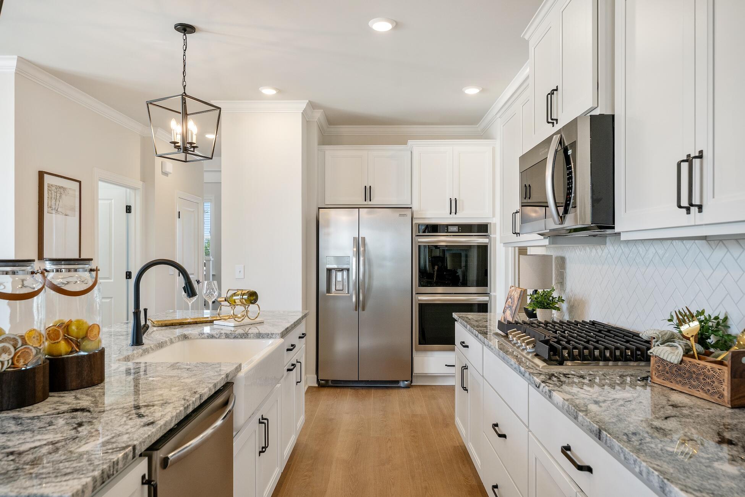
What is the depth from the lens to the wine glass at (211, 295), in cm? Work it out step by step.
Opposite edges: (211, 280), (211, 311)
True size across the view ≈ 18.4 cm
Size in pixels = 311 - 280 = 31 px
Focal length ≈ 500 px
Distance from the camera = focal length × true size / size in pixels = 500 × 18.4 / 31 = 296.8 cm
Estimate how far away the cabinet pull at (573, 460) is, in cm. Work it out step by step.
Opposite edges: (563, 445), (591, 473)
True size across the view ≈ 10.6 cm
Size in pixels = √((591 - 563)² + (473 - 445)²) = 40 px
Distance from the camera = focal length × true size / size in pixels = 500 × 10.6 / 40 = 132.5 cm
